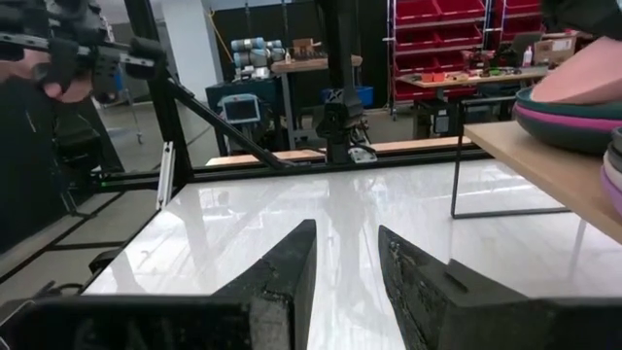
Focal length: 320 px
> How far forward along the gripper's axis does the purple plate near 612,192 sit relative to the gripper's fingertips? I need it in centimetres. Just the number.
8.3
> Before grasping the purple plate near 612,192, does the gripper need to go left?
Nope
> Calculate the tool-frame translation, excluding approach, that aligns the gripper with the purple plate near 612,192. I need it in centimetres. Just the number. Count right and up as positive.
17.7, -2.3
